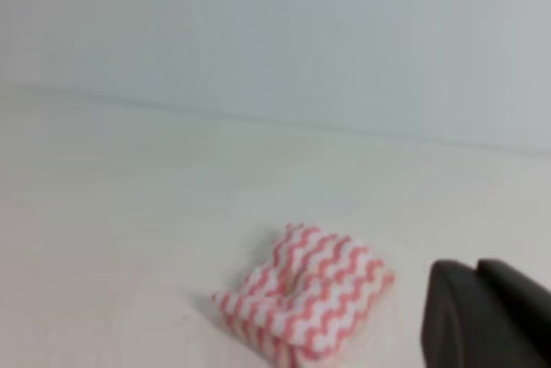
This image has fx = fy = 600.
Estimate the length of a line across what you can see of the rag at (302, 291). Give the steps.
Actual span ~ 8.8 cm
Edge pixels: (262, 261), (355, 332)
Span in the image = sqrt((355 - 262)**2 + (332 - 261)**2) = 117 px
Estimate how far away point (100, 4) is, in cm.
66.7
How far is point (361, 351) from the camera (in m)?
0.391
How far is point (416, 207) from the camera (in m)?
0.513
